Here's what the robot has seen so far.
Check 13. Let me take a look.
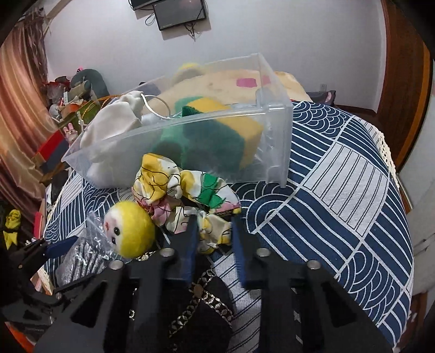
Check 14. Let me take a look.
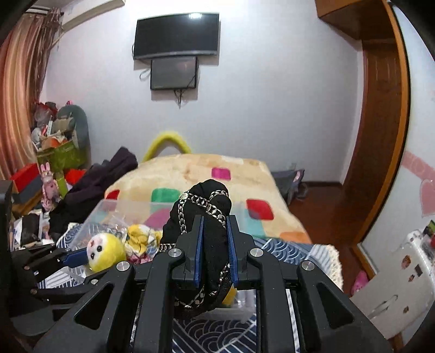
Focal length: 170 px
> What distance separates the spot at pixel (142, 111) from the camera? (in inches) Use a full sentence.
The camera sees the spot at pixel (142, 111) at a depth of 53 inches.
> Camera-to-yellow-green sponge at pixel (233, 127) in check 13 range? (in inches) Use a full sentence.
The camera's distance to the yellow-green sponge at pixel (233, 127) in check 13 comes out to 4 inches.
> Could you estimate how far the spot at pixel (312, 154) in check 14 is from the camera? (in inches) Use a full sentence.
From the lens, the spot at pixel (312, 154) in check 14 is about 63 inches away.
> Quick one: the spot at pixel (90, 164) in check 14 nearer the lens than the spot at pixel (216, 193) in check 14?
no
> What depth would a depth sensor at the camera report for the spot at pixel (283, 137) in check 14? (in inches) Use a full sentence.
The spot at pixel (283, 137) in check 14 has a depth from the camera of 59 inches.
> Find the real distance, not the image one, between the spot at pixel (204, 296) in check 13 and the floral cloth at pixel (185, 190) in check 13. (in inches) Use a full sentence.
As the crow flies, the spot at pixel (204, 296) in check 13 to the floral cloth at pixel (185, 190) in check 13 is 3 inches.
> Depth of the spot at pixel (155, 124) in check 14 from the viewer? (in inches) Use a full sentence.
Relative to the camera, the spot at pixel (155, 124) in check 14 sits at a depth of 55 inches.
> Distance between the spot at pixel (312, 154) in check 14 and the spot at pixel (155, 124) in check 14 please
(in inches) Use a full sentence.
Taking depth into account, the spot at pixel (312, 154) in check 14 and the spot at pixel (155, 124) in check 14 are 64 inches apart.
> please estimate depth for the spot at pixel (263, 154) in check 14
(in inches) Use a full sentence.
Seen from the camera, the spot at pixel (263, 154) in check 14 lies at a depth of 63 inches.
